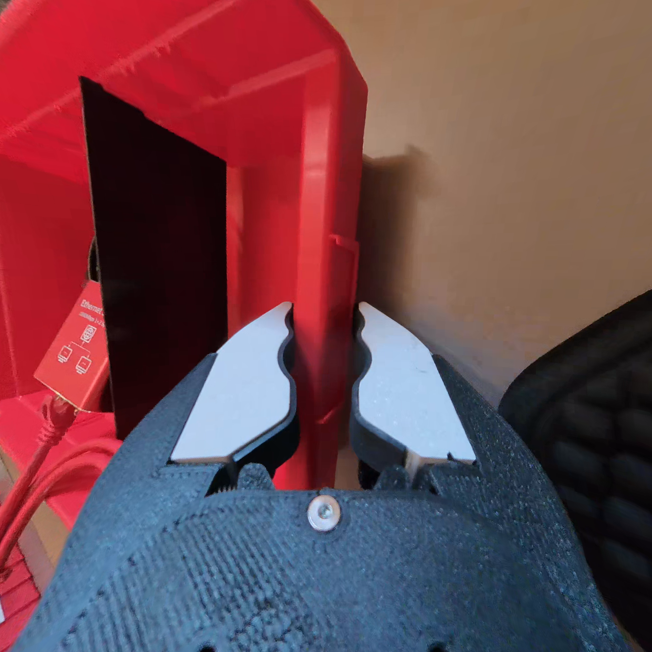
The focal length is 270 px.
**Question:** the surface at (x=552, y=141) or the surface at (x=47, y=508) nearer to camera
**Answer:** the surface at (x=552, y=141)

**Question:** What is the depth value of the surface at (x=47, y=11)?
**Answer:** 9.2 cm

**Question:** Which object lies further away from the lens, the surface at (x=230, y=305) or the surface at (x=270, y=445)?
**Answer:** the surface at (x=230, y=305)

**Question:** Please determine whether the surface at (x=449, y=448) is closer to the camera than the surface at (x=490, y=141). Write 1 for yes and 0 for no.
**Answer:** 1

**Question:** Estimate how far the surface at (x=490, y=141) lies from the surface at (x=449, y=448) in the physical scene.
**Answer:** 12.6 cm

